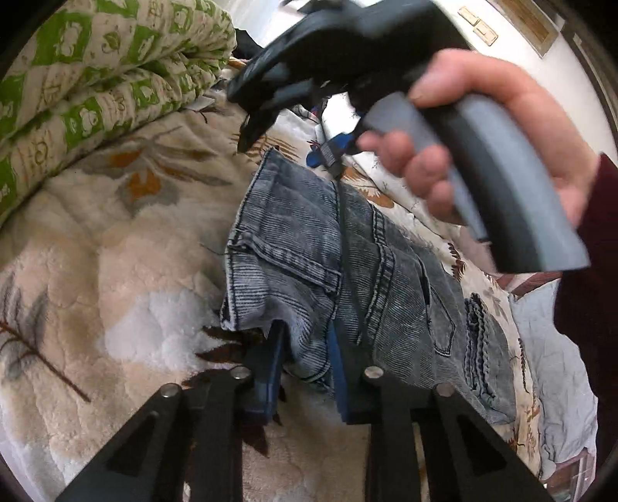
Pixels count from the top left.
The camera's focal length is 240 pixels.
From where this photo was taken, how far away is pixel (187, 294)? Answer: The depth is 10.6 cm.
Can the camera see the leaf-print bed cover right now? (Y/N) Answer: Y
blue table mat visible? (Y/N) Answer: N
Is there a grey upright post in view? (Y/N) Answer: N
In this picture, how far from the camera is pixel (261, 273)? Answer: It's 10.7 cm away.
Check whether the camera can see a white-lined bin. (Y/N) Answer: N
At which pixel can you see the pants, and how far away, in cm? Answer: (347, 278), 13.0 cm
